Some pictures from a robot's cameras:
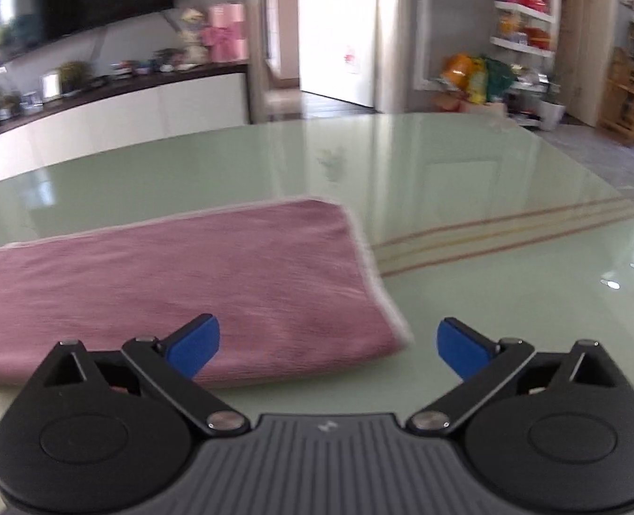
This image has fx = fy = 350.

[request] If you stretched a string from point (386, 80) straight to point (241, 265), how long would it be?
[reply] 2.13 meters
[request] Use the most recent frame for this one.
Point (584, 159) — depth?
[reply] 1.72 meters
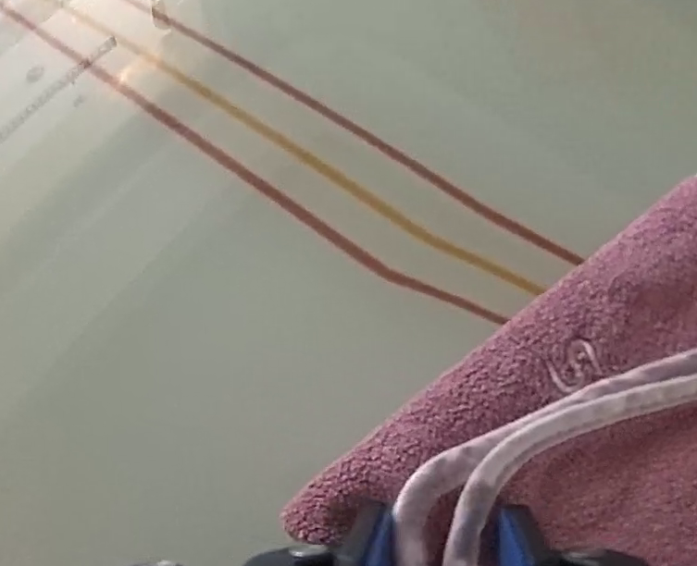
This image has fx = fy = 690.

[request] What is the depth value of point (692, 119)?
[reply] 0.22 meters
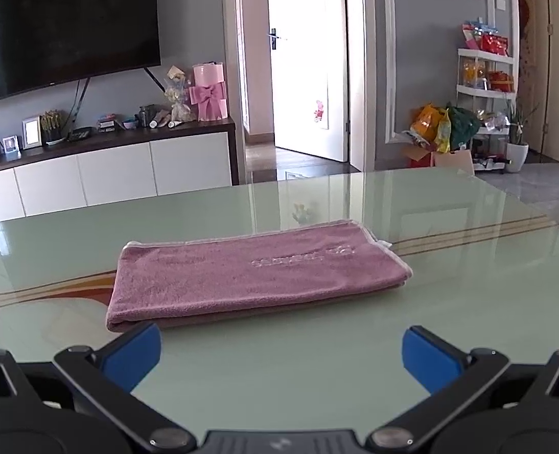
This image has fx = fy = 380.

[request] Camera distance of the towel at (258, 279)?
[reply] 0.39 meters
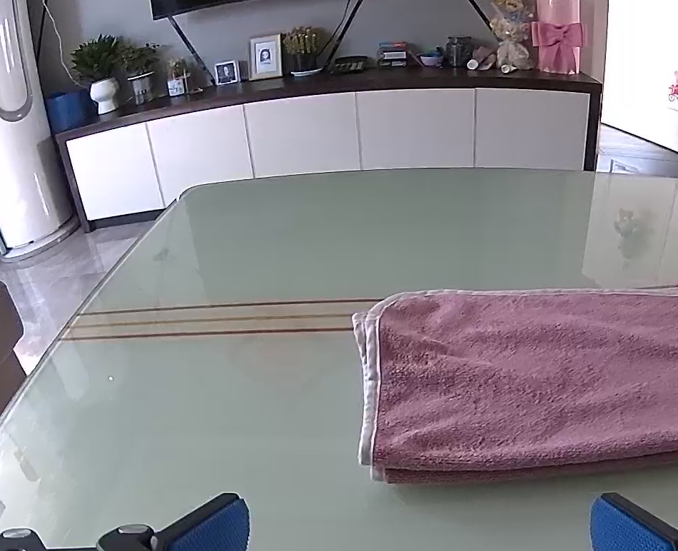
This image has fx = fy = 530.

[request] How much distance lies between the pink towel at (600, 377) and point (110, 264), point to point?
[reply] 1.79 meters
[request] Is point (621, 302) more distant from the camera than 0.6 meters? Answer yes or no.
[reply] No
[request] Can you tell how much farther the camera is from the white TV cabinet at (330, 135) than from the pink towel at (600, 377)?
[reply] 1.47 meters
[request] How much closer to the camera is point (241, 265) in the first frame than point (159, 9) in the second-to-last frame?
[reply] 1.47 meters
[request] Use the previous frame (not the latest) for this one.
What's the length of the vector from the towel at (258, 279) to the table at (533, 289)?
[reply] 0.33 meters
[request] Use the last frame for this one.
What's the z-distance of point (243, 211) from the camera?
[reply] 0.63 meters
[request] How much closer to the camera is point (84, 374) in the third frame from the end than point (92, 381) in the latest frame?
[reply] 0.19 meters
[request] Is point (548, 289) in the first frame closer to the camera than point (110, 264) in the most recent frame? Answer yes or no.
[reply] Yes
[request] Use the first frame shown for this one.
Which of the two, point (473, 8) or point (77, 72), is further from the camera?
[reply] Point (473, 8)
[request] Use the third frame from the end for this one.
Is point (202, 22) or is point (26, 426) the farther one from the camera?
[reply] Point (202, 22)
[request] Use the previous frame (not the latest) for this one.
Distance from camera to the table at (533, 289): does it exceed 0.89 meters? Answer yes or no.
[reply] No
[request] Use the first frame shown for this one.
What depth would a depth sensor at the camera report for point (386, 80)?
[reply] 1.98 meters
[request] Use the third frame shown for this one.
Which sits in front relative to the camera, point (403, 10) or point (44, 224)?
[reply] Point (44, 224)
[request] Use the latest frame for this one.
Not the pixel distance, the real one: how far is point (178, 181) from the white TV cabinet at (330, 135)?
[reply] 0.59 meters
